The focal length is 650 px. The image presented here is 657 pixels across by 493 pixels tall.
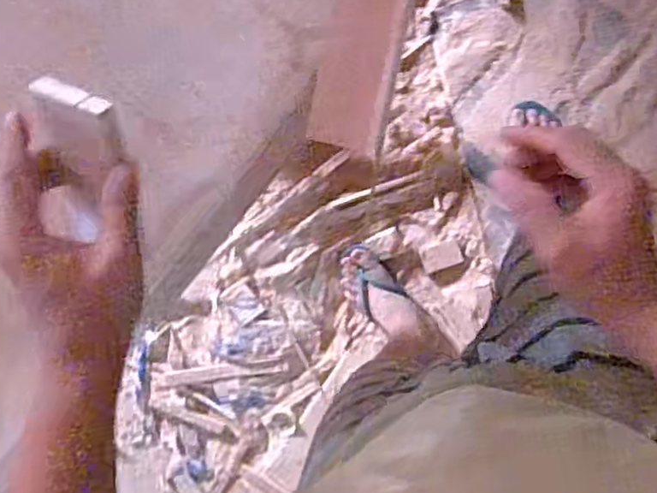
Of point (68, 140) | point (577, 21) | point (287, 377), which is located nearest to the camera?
point (68, 140)

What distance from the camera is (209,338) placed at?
1.436 m

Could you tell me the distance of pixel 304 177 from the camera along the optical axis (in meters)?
1.292

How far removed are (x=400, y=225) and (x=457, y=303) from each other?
19.5cm

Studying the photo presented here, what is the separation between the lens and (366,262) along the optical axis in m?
1.339

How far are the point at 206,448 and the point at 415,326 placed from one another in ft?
1.791

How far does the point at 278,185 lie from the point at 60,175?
0.859m

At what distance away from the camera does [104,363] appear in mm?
418

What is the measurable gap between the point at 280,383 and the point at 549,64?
34.28 inches

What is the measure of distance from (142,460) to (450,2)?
114.3 centimetres

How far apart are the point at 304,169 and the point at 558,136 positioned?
0.898 metres

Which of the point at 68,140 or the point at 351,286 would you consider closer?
the point at 68,140

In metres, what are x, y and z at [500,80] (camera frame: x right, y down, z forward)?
(0.351, -0.336, 1.256)

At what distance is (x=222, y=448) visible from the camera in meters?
1.469

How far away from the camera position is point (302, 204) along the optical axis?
1314 mm

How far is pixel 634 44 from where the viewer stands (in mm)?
1180

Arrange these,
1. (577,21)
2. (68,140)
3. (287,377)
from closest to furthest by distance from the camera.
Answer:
(68,140) → (577,21) → (287,377)

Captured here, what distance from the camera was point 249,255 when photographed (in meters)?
1.371

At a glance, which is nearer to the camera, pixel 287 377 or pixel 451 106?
pixel 451 106

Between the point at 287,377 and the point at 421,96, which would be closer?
the point at 421,96

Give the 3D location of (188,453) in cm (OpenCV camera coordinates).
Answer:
(-28.7, 42.6, 146.8)

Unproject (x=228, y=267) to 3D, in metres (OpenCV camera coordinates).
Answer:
(-0.202, 0.037, 1.388)

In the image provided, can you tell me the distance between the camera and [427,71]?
50.13 inches
